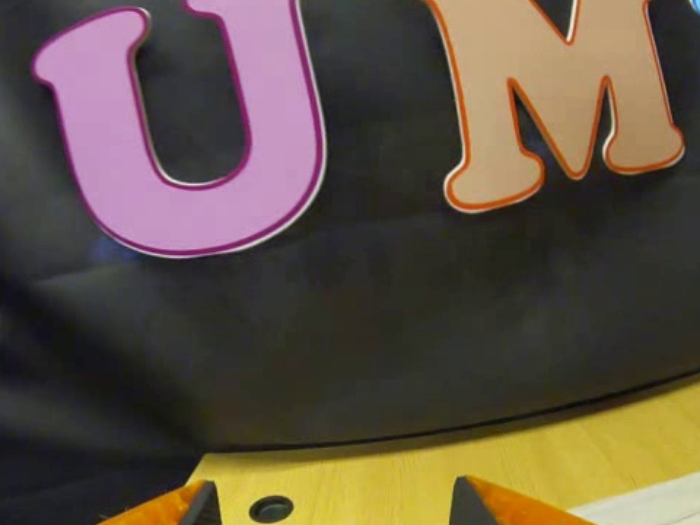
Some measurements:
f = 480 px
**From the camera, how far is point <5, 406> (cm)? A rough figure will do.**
Roughly 47 cm from the viewpoint.

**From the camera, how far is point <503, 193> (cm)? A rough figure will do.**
Roughly 45 cm from the viewpoint.

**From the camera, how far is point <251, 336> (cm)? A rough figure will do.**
Roughly 49 cm from the viewpoint.

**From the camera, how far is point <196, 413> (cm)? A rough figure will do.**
Roughly 53 cm from the viewpoint.

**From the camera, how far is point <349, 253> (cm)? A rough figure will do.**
Roughly 46 cm from the viewpoint.

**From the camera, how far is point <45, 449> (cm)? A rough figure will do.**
Roughly 48 cm from the viewpoint.

